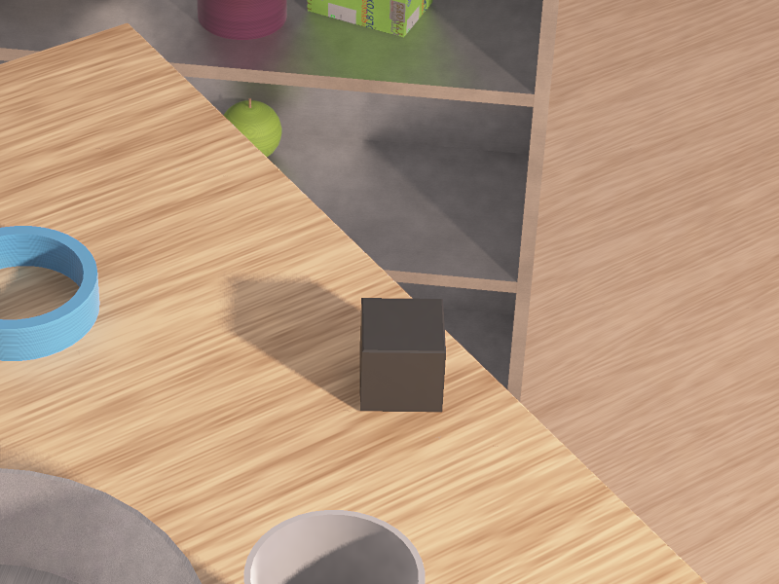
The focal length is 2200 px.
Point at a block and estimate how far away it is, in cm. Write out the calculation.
Position in the image: (402, 354)
Edge pixels: (402, 299), (402, 411)
Size in the image = 411 - 299 = 112 px
True size ≈ 6.1 cm
Distance from the camera = focal length × true size / size in the image = 2200 × 6.1 / 112 = 119.8 cm
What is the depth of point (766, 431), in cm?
225.4
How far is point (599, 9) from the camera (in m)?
2.852
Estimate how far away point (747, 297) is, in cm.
241.7
